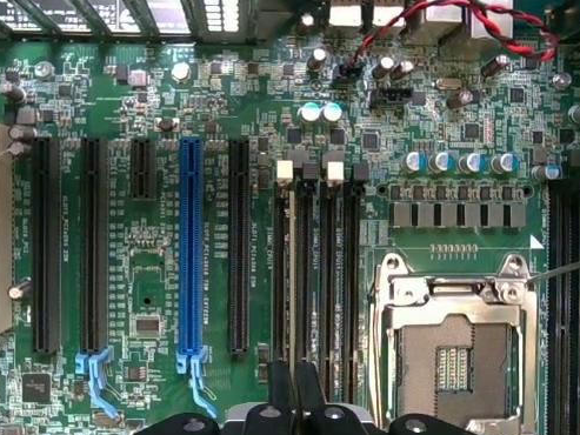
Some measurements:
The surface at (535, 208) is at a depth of 217 mm.
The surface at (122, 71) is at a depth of 194 mm.
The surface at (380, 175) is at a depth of 209 mm.
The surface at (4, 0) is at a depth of 187 mm.
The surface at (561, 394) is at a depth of 219 mm.
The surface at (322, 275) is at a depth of 206 mm.
